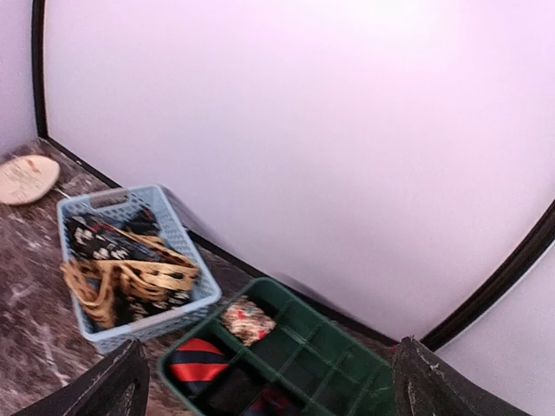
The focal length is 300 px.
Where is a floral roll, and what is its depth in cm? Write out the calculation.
Location: (246, 318)
Endpoints: (229, 305), (264, 337)
Apparent size = √((264 - 229)² + (337 - 305)²) = 47 px
Real size ≈ 6.8 cm
Distance from the camera = focal length · real size / apparent size = 300 · 6.8 / 47 = 43.4 cm
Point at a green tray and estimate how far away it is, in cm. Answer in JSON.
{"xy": [353, 344], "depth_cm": 40.9}
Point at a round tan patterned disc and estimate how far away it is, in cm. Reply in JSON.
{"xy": [25, 178], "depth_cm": 56.4}
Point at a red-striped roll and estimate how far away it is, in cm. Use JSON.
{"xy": [199, 363], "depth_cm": 33.6}
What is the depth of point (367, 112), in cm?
38.2
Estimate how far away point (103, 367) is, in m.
0.070
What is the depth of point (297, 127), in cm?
43.6
